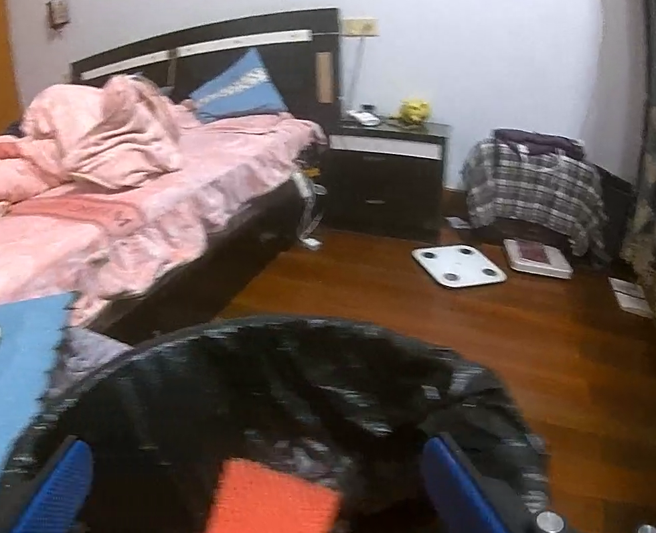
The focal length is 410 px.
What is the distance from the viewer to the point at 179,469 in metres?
0.302

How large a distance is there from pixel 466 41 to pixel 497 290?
1.140 m

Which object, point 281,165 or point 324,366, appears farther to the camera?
point 281,165

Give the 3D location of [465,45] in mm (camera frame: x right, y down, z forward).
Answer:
(670, -1030, 1637)

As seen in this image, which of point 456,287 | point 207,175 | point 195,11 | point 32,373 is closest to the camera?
point 32,373

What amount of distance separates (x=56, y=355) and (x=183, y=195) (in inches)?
30.85

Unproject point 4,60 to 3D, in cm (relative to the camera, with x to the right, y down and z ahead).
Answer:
(-261.1, -192.6, 237.9)

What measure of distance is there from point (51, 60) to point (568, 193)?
3.457 m

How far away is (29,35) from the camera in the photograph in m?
2.322

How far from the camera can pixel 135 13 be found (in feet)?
6.670

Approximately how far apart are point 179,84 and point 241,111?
2.126ft

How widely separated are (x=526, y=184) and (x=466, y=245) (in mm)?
381

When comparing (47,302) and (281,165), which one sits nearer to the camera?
(47,302)

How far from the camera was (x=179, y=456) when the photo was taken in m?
0.306

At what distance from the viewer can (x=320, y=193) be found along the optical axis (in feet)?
5.665

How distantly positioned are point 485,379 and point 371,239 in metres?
1.512

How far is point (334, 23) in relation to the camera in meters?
1.759

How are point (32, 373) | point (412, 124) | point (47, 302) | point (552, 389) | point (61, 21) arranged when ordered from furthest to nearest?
point (61, 21) > point (412, 124) > point (552, 389) > point (47, 302) > point (32, 373)

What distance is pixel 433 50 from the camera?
1.701 m

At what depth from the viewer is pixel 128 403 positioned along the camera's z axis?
11.24 inches

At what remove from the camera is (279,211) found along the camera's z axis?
5.062 feet

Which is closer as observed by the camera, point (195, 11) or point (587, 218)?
point (587, 218)

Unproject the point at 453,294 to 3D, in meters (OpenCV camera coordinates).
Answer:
(0.439, 0.087, 1.386)
